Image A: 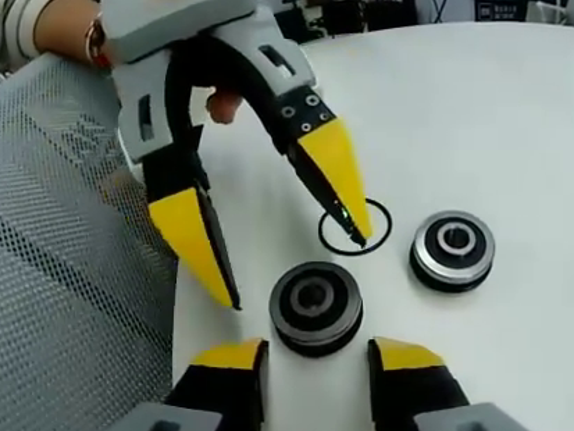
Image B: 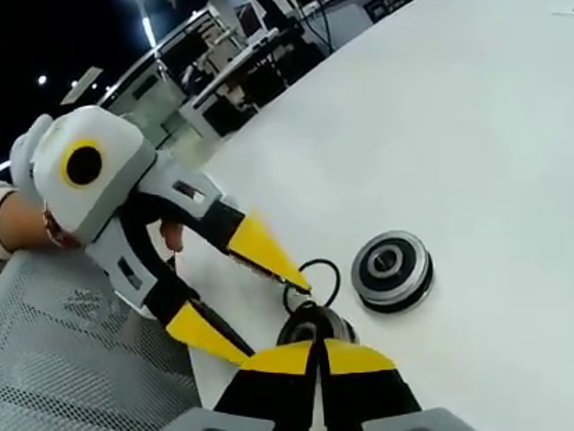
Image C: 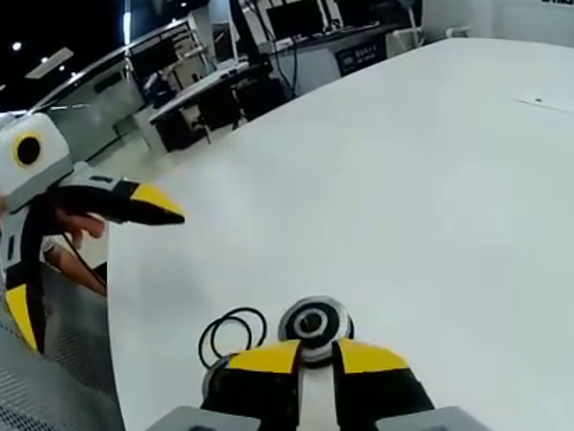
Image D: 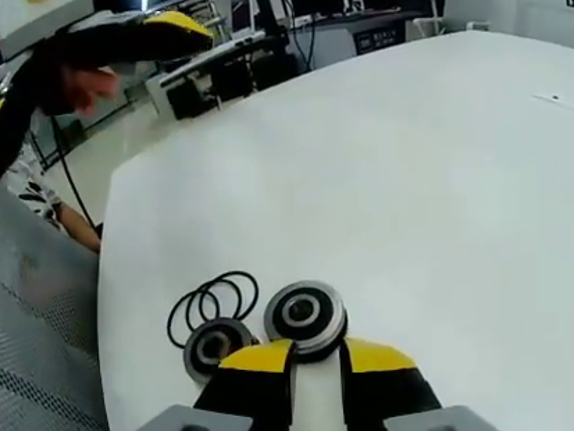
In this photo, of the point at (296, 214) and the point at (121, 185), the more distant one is the point at (121, 185).
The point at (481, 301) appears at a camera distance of 130mm.
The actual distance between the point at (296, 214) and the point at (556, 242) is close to 197mm.
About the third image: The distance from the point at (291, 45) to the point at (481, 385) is 2753mm.
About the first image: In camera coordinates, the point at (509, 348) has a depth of 96mm.
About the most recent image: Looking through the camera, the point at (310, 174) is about 275mm away.
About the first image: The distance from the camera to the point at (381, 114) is 251mm.
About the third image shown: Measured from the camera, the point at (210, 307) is 221mm away.
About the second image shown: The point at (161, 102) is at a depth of 4419mm.
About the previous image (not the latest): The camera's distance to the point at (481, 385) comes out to 105mm.
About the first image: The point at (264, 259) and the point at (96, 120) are 195mm apart.
